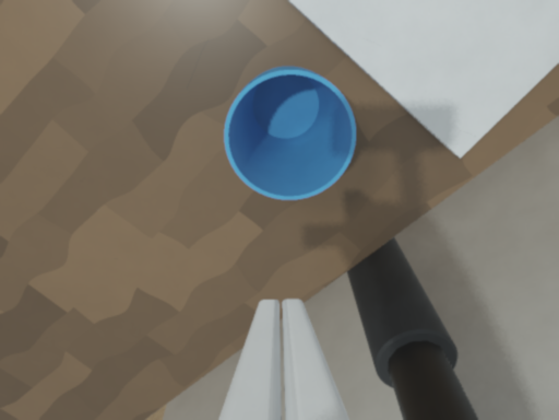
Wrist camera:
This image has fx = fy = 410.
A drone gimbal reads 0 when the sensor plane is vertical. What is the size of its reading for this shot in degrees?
65
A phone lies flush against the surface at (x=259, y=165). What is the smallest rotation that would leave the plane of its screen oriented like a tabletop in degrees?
86
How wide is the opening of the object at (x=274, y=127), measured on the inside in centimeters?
7.4
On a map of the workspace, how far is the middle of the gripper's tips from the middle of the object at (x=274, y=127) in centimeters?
0.9
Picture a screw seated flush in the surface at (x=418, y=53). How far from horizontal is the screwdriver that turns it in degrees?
90
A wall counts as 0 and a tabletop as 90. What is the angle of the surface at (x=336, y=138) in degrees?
4
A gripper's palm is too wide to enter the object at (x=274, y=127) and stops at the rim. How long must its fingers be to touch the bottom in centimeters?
10.9
